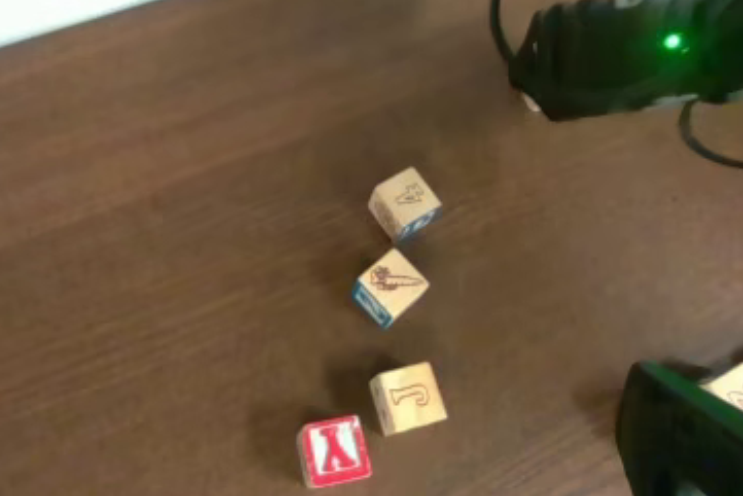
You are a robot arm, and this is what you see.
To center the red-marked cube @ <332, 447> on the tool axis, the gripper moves 1.9 cm to the right and 20.5 cm down.
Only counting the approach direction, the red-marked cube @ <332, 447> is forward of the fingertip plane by 17.2 cm.
